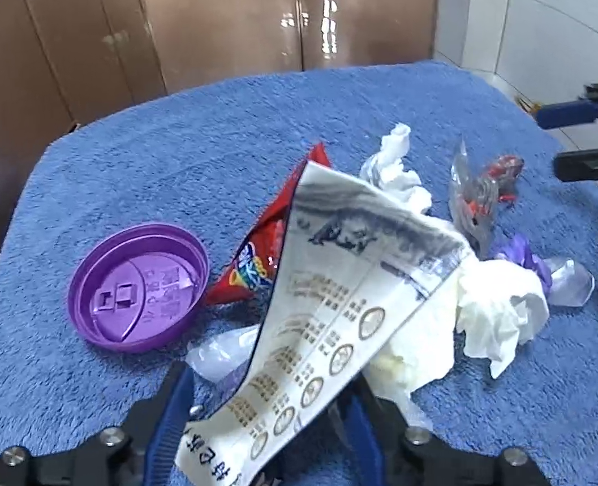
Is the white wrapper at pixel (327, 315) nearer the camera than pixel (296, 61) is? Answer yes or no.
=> Yes.
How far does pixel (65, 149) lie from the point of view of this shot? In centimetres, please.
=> 31.6 centimetres.
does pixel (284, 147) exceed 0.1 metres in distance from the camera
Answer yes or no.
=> Yes.
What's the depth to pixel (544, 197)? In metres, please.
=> 0.249 metres.
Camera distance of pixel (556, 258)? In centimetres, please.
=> 17.7 centimetres.
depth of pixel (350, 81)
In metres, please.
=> 0.369 metres.
